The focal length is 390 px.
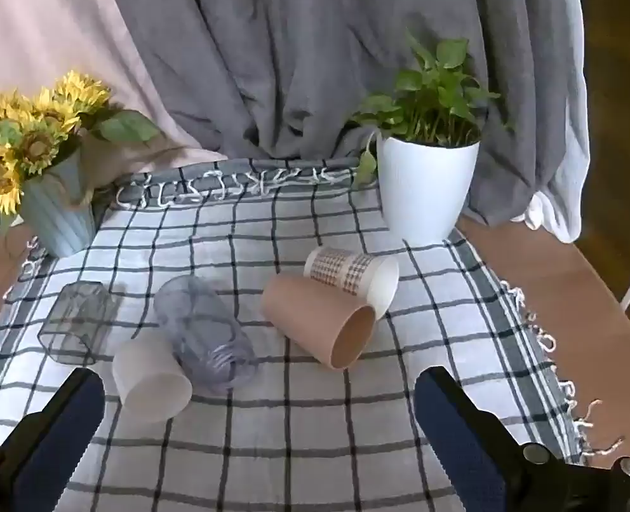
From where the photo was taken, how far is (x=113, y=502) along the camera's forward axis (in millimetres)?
263

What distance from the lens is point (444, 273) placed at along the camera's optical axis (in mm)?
488

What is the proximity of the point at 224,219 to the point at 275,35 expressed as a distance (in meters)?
0.294

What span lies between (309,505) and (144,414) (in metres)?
0.176

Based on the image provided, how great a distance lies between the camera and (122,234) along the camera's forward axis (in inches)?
22.58

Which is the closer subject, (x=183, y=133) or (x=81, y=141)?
(x=81, y=141)

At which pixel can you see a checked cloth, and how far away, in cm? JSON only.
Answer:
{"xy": [291, 465], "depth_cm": 30.5}

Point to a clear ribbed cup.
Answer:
(201, 329)

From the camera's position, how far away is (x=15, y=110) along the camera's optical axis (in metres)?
0.383

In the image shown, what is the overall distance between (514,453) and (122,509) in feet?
1.095

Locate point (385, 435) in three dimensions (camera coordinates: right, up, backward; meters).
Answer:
(0.068, -0.161, -0.326)

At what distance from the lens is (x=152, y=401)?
32.1 centimetres

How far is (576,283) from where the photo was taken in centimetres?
47.5

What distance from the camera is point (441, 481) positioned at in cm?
28.8

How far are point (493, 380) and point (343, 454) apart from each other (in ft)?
0.566

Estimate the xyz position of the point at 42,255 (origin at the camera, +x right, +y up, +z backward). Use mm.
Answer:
(-448, 2, -537)

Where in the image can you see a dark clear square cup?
(77,321)

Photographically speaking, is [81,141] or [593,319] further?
[81,141]

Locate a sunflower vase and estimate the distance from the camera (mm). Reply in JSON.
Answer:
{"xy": [59, 214], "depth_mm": 486}

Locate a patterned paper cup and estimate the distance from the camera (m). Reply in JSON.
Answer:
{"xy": [351, 270], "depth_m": 0.413}

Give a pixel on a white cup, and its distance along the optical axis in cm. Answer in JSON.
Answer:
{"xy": [150, 380], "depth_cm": 30.5}

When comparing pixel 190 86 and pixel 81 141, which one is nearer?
pixel 81 141

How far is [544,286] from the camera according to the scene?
47.2cm
